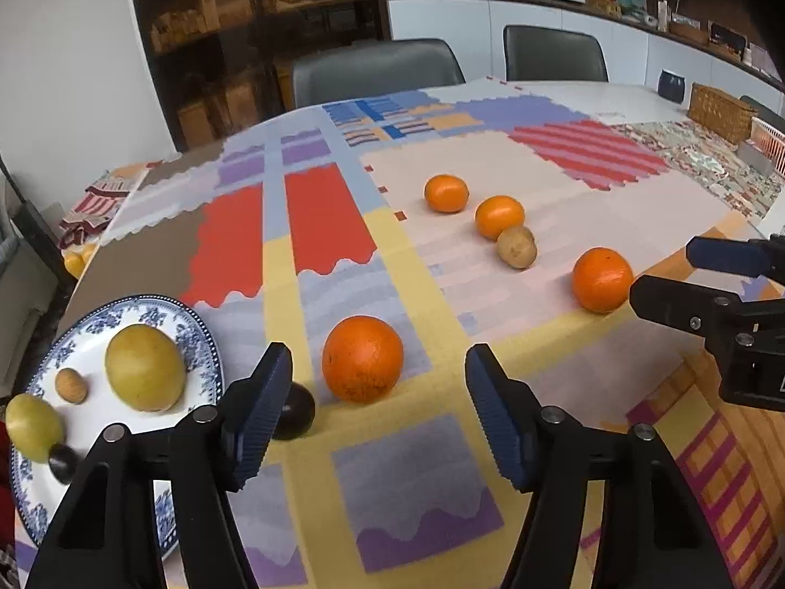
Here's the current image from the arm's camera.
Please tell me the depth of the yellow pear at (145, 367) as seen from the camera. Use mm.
Depth: 136 mm.
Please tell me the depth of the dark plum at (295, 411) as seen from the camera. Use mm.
Depth: 138 mm.
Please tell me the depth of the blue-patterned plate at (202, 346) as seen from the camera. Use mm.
Depth: 177 mm.
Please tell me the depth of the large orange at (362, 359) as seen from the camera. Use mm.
Depth: 138 mm.
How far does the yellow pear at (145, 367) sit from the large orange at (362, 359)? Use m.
Estimated: 0.112 m.
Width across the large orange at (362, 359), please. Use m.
The large orange at (362, 359): about 0.037 m.
